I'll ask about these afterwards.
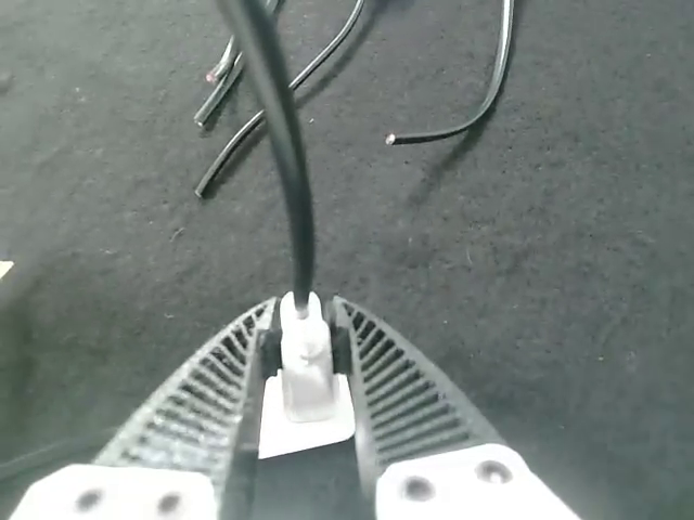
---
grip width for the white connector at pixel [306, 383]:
1.2 centimetres
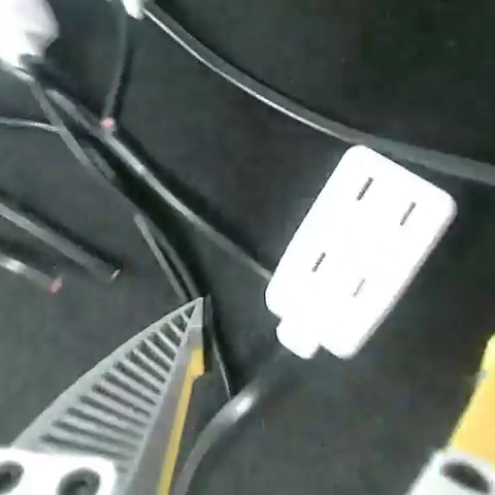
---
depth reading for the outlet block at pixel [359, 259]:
13.1 centimetres
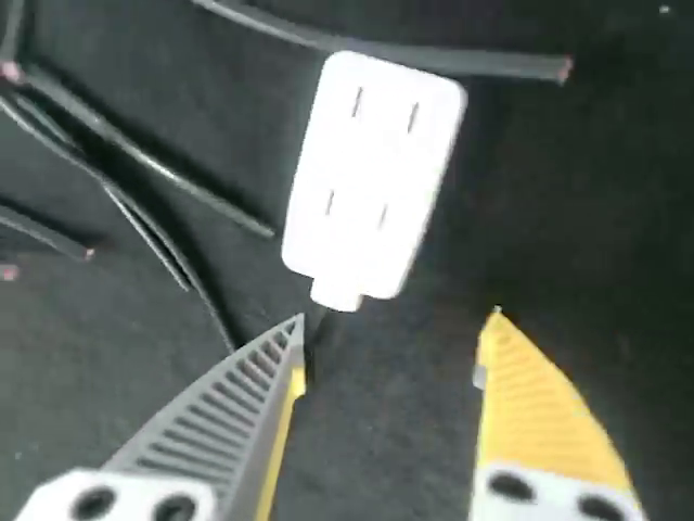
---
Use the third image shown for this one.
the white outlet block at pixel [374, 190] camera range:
12.0 centimetres
